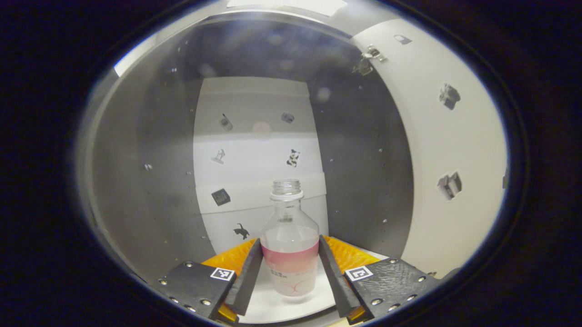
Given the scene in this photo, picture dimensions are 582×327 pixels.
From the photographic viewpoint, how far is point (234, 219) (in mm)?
341

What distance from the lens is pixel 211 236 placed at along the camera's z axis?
30.9 cm

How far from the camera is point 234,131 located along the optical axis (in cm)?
37.1

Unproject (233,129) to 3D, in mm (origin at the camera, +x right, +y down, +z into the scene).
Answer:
(-158, -115, 371)

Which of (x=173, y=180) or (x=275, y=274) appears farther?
(x=173, y=180)

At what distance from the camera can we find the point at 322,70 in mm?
367

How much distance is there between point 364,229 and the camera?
0.979ft

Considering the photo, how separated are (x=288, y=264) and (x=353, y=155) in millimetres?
300

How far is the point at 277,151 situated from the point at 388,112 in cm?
30.3

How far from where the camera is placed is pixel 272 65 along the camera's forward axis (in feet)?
1.13

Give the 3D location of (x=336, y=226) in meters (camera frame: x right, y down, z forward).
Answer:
(0.143, 0.213, 0.398)

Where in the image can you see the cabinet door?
(450, 150)

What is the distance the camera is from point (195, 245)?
0.20 meters

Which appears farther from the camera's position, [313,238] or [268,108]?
[268,108]

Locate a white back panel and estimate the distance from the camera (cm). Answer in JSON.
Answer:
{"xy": [259, 154], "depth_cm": 38.7}

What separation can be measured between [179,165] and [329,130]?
390 mm

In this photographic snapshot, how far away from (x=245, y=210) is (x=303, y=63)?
0.51m

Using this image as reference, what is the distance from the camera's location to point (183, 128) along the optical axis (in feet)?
0.81

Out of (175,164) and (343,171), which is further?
(343,171)
